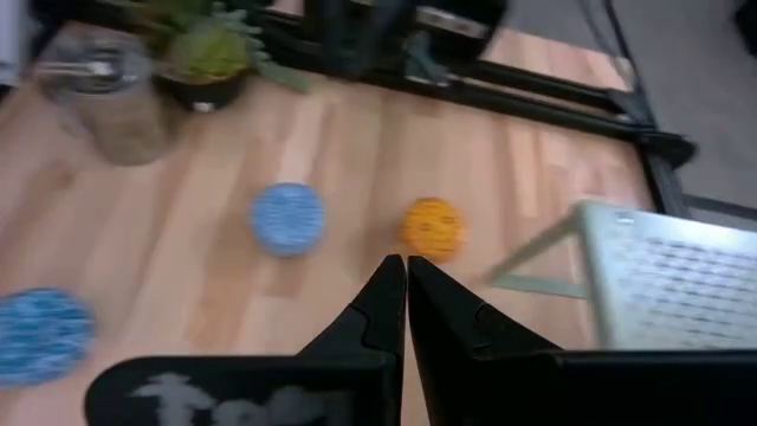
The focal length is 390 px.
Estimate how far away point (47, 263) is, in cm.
30.9
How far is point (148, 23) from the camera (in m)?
0.352
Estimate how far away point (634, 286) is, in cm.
22.9
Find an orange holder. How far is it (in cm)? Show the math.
Position in the image: (432, 227)
Opposite edges: (406, 214), (462, 242)
Span in pixels = √((462 - 406)² + (242 - 214)²) = 63 px
Actual span ≈ 5.8 cm
Distance = focal length × actual span / span in pixels = 390 × 5.8 / 63 = 35.9 cm
